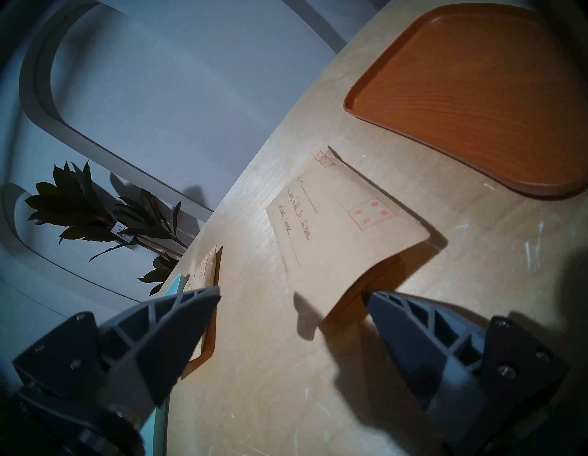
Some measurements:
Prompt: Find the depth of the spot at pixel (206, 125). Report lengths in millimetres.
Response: Around 1355 mm.

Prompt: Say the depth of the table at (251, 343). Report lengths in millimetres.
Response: Depth: 186 mm.

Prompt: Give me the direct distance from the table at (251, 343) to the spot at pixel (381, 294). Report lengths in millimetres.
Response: Looks like 135 mm.

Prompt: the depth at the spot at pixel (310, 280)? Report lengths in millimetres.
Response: About 128 mm.

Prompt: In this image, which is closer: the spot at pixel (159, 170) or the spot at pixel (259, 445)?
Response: It's the spot at pixel (259, 445).

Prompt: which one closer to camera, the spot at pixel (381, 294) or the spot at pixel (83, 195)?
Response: The spot at pixel (381, 294) is the nearer one.

